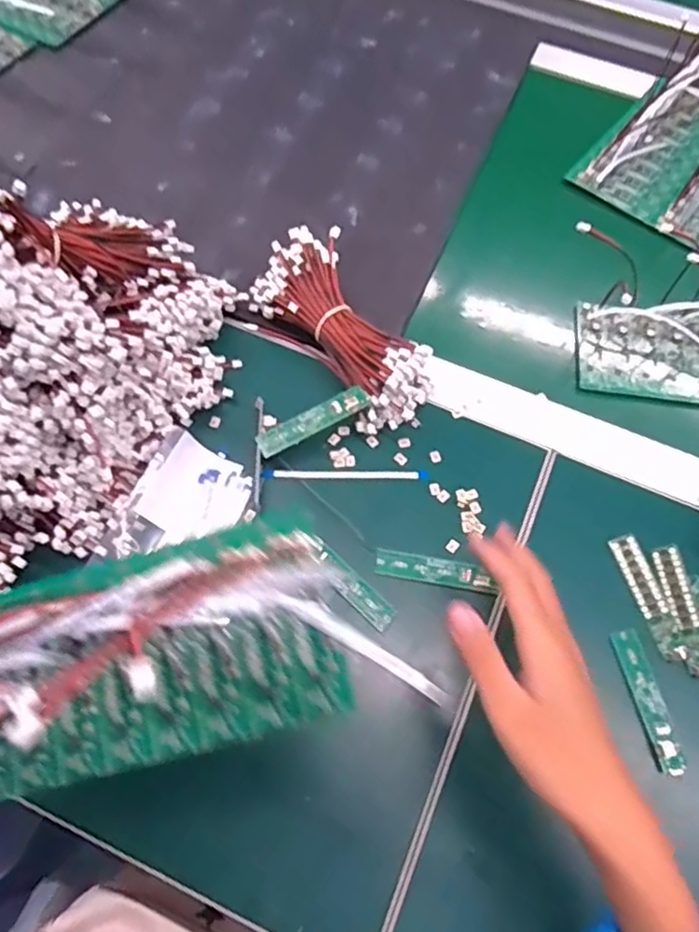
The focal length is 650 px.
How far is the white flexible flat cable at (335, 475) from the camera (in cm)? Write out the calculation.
Edge pixels: (262, 475), (426, 476)
Actual size ≈ 12.0 cm
Size in pixels = √((426 - 262)² + (476 - 475)²) = 164 px
Depth = focal length × actual size / size in pixels = 650 × 12.0 / 164 = 47.6 cm
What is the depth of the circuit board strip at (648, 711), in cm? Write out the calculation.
Edge pixels: (621, 630), (677, 777)
Actual size ≈ 9.8 cm
Size in pixels = √((677 - 621)² + (777 - 630)²) = 157 px
Depth = focal length × actual size / size in pixels = 650 × 9.8 / 157 = 40.6 cm
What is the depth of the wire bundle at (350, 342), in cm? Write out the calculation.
Edge pixels: (273, 242), (417, 411)
Actual size ≈ 17.1 cm
Size in pixels = √((417 - 273)² + (411 - 242)²) = 222 px
Depth = focal length × actual size / size in pixels = 650 × 17.1 / 222 = 50.1 cm
